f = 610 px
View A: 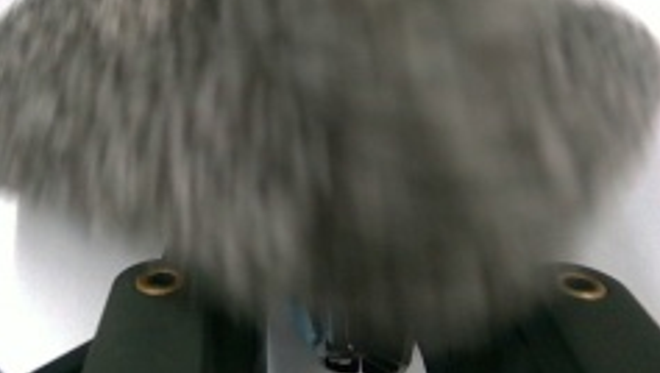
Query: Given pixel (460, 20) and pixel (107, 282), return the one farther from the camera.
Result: pixel (107, 282)
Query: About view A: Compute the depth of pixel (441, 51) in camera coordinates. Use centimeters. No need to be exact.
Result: 6 cm
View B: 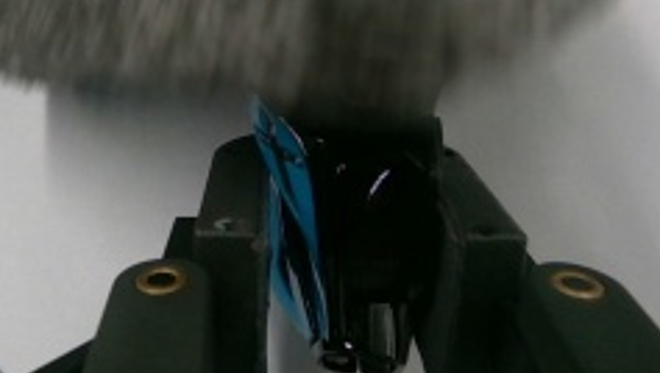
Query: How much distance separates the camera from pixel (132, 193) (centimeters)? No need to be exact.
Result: 15 cm
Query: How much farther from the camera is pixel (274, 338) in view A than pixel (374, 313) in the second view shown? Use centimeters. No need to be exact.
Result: 4 cm
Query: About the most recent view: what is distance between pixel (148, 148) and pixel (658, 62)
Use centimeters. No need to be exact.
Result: 14 cm
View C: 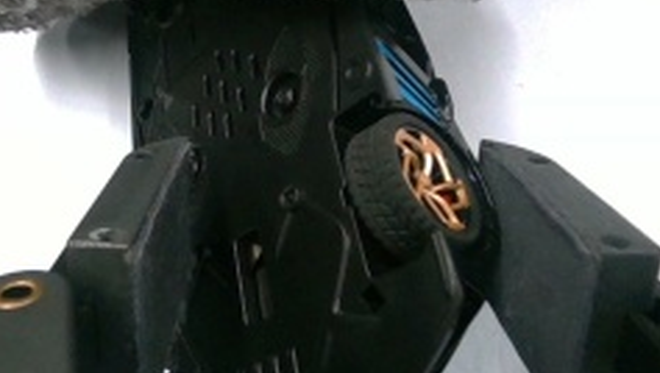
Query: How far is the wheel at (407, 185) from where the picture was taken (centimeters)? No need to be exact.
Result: 7 cm
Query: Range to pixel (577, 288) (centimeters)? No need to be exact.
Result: 7 cm
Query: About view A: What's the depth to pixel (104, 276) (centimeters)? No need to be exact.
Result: 13 cm
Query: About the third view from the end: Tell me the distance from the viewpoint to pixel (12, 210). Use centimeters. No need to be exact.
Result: 14 cm
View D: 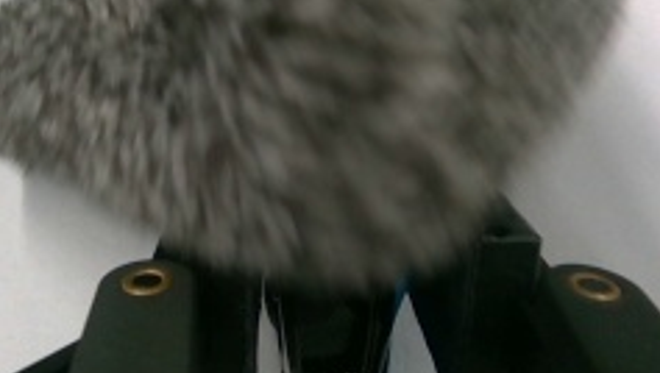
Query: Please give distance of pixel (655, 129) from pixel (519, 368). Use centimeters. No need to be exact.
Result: 11 cm
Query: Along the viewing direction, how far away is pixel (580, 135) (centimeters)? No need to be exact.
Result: 16 cm
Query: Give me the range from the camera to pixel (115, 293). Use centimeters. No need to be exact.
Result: 7 cm
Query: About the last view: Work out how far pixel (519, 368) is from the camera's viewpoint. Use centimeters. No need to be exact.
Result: 8 cm
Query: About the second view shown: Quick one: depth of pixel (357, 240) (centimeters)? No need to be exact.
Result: 8 cm
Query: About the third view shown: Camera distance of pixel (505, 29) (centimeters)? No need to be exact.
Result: 18 cm
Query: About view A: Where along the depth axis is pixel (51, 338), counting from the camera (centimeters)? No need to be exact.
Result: 13 cm
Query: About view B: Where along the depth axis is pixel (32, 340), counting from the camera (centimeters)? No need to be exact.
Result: 13 cm
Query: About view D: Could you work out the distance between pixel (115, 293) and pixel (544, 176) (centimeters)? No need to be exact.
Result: 12 cm
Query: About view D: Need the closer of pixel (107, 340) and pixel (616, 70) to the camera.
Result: pixel (107, 340)
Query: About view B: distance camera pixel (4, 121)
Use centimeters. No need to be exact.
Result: 16 cm
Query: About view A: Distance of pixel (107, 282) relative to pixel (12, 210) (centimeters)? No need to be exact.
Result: 3 cm
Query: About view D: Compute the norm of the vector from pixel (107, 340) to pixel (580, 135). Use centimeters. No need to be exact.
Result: 14 cm
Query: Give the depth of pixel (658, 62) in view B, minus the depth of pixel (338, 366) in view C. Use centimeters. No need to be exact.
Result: 9 cm
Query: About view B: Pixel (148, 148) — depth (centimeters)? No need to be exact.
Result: 15 cm
